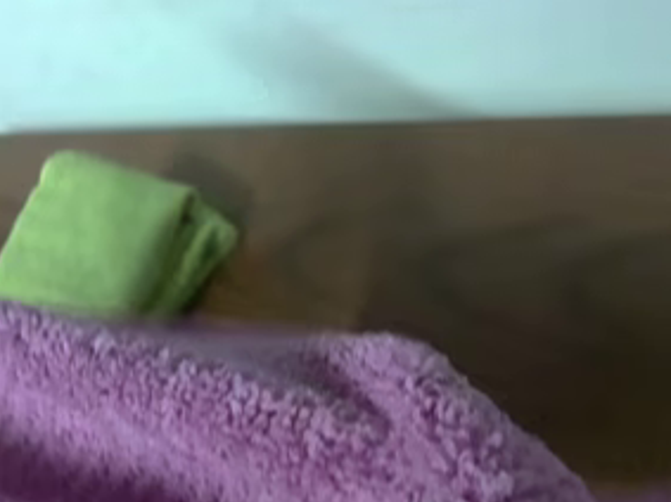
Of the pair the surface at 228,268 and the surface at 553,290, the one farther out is the surface at 228,268.
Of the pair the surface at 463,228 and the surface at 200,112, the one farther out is the surface at 200,112.
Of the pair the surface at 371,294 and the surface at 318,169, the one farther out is the surface at 318,169.
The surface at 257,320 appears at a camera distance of 19.4 inches.
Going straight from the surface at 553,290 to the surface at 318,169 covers 8.3 inches.
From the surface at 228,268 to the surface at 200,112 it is 7.7 inches.
